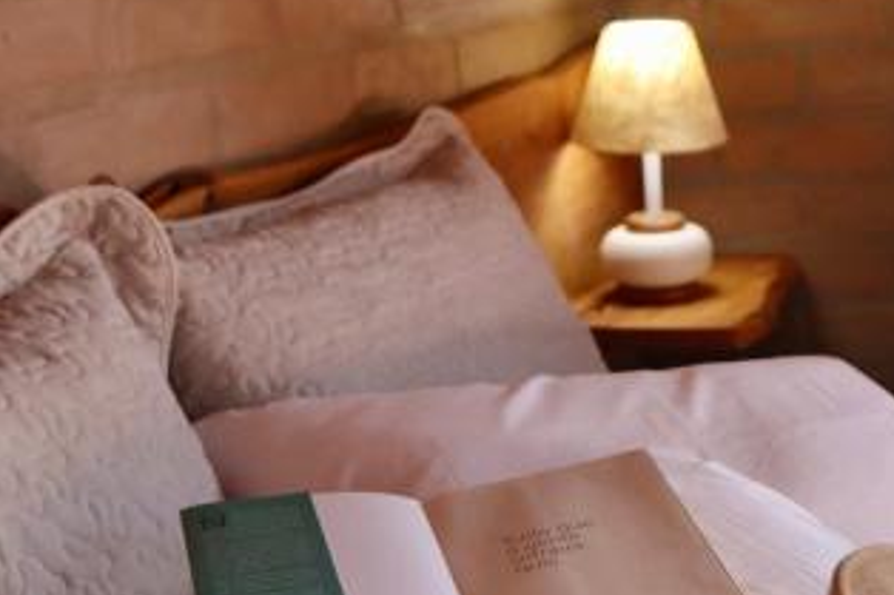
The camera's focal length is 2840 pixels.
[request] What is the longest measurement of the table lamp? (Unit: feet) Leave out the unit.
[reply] 1.1
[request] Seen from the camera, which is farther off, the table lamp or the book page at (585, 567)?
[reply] table lamp
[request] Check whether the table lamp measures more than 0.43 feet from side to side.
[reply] Yes
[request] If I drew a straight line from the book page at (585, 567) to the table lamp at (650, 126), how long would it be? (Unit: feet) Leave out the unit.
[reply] 5.2
